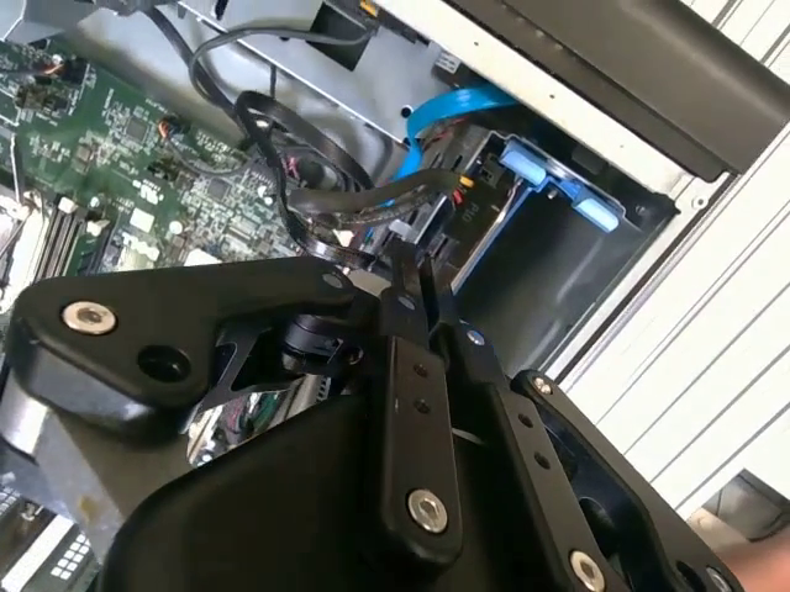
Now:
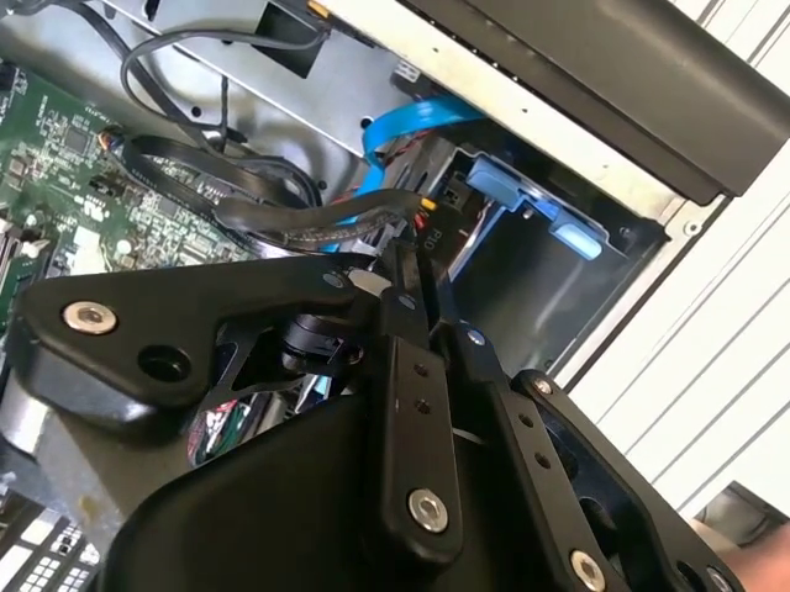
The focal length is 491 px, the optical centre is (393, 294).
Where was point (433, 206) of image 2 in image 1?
[471, 183]
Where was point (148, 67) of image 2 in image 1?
[203, 62]
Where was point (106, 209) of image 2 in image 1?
[161, 192]
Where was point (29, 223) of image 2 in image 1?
[92, 205]
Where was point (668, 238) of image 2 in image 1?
[677, 211]
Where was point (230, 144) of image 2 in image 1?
[275, 133]
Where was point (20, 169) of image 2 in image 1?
[86, 155]
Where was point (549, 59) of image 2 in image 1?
[574, 52]
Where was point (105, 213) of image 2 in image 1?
[159, 197]
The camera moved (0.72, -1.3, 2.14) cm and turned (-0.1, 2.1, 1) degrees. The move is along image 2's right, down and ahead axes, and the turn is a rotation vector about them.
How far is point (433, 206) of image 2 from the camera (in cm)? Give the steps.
Match in image 1: (471, 183)
Lens distortion: small
Without the rotation = (471, 183) rotated by (0.1, -2.1, -1) degrees = (451, 181)
Parallax in y = 181 − 206 = -25 px
Pixels from centre = 181 − 294 = -113 px
Depth = (focal length × move down − pixels from centre × move ahead) / parallax = (491 × (-1.3) − (-113) × 2.14) / (-25) = (-638.3 − (-241.82)) / (-25) = -396.48 / (-25) = 15.9 cm
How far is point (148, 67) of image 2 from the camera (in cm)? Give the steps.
Match in image 1: (203, 62)
Lens distortion: small
Without the rotation = (203, 62) rotated by (0.1, -2.1, -1) degrees = (178, 61)
Parallax in x = 178 − 148 = 30 px
Pixels from centre = 178 − 393 = -215 px
Depth = (focal length × move right − pixels from centre × move ahead) / parallax = (491 × 0.72 − (-215) × 2.14) / 30 = (353.52 − (-460.1)) / 30 = 813.62 / 30 = 27.1 cm
